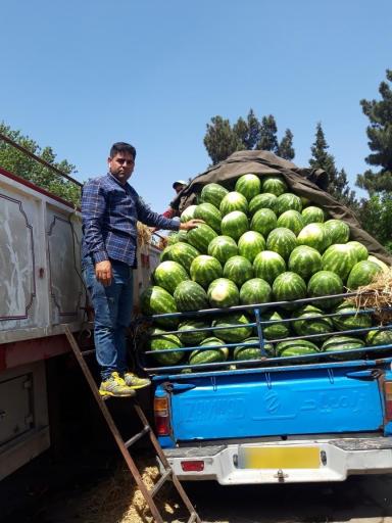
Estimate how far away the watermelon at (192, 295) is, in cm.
419.5
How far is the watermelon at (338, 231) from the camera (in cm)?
468.0
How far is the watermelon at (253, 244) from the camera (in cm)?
453.9
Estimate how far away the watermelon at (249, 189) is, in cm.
519.9
